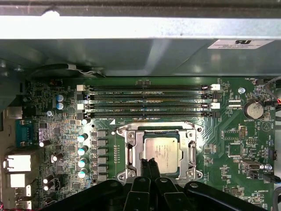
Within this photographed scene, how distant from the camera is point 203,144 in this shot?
0.698 ft

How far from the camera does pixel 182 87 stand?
20.7 cm

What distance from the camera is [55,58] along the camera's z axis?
0.14 m

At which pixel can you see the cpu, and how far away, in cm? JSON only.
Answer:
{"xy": [162, 150], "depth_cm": 20.3}

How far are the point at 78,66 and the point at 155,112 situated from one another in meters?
0.10

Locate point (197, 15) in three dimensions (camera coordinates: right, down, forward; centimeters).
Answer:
(1.9, -3.0, 5.6)

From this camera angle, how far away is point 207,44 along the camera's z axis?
97 millimetres

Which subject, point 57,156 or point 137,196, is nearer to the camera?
point 137,196

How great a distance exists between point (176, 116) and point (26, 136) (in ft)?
0.58

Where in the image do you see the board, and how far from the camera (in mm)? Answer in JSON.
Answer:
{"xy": [228, 132], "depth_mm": 213}

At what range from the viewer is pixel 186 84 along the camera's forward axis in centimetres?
20.8

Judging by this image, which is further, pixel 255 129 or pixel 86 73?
pixel 255 129

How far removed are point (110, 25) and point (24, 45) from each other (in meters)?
0.08

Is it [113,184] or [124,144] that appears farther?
[124,144]

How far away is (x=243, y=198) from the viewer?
0.22 meters

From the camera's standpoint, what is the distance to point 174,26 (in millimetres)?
56

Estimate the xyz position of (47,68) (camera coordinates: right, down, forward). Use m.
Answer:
(-0.077, -0.034, 0.145)

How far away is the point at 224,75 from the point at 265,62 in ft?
0.21

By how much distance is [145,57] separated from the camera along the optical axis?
0.13 metres
